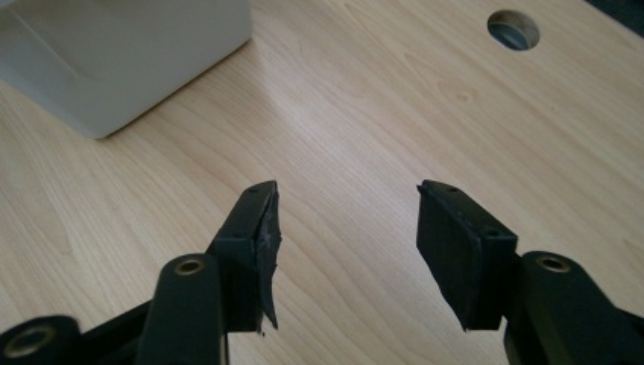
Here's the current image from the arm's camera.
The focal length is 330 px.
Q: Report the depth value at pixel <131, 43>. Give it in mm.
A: 198 millimeters
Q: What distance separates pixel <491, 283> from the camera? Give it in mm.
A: 70 millimeters
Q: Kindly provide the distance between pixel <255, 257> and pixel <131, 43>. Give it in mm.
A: 191 millimeters
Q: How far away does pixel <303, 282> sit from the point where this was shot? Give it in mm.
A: 214 millimeters
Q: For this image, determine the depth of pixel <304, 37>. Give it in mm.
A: 286 millimeters
